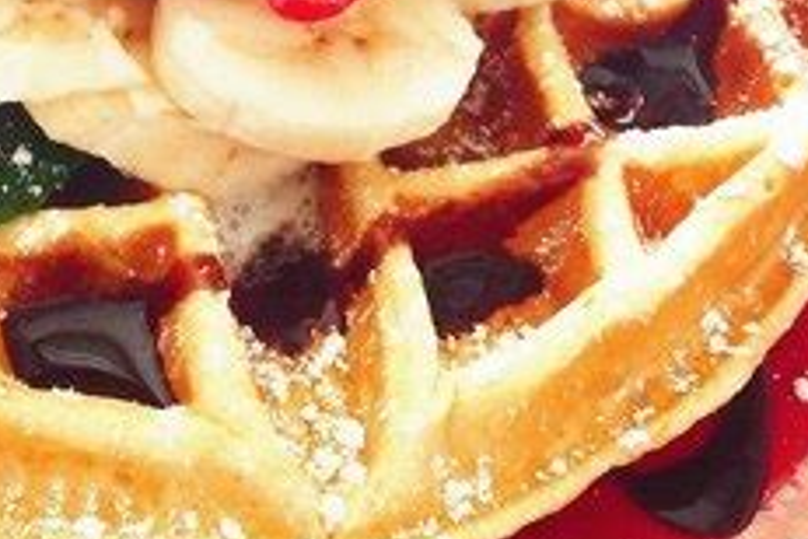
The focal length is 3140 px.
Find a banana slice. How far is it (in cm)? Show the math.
Position in the image: (309, 64)
Endpoints: (155, 40), (466, 85)
Apparent span = sqrt((466 - 155)**2 + (85 - 40)**2) = 314 px
Actual span ~ 3.4 cm
Distance = focal length * actual span / apparent span = 3140 * 3.4 / 314 = 34.0 cm
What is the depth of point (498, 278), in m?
0.359
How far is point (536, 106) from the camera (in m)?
0.362
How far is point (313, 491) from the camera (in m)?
0.330
